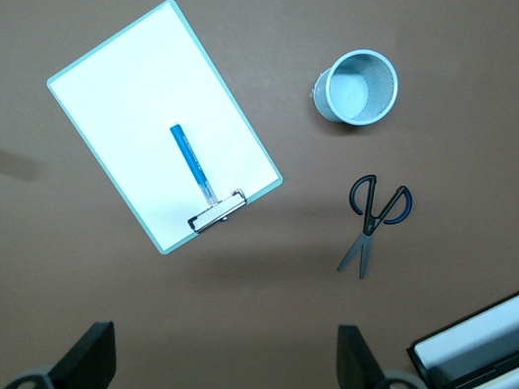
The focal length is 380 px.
The approach-axis offset between the TCP and the marker located at (188, 159) is 40 centimetres.
With respect to the gripper tips, the lateral displacement of the marker located at (188, 159) is 8 centimetres left.
